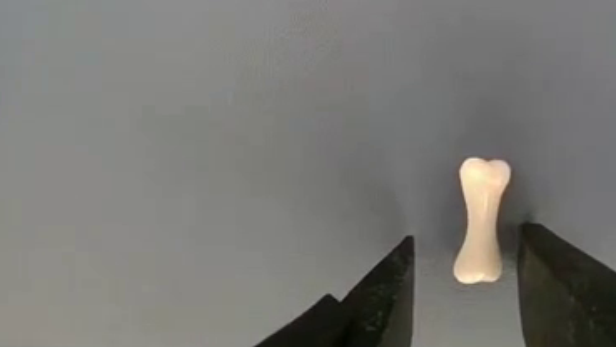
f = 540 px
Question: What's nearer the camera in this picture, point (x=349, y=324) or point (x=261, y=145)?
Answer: The closer one is point (x=349, y=324).

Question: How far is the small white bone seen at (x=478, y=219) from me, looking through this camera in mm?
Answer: About 100 millimeters.

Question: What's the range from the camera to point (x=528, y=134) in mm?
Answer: Roughly 97 millimeters from the viewpoint.

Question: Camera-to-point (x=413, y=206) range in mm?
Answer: 106 millimeters or so.

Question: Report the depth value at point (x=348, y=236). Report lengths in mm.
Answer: It's 110 millimeters away.

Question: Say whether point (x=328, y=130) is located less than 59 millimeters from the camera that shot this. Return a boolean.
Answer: false

